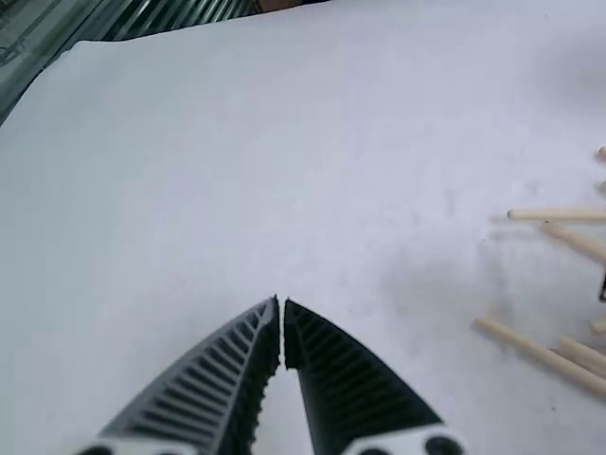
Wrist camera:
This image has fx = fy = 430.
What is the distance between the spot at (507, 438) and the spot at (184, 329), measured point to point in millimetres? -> 165
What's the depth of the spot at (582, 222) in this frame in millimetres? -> 211
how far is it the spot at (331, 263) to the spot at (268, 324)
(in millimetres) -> 123
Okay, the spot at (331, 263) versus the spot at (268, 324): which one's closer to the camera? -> spot at (268, 324)
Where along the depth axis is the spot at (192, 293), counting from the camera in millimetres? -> 254
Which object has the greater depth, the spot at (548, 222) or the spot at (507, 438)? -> spot at (548, 222)
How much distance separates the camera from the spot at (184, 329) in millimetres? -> 243
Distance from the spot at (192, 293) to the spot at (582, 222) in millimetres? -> 210
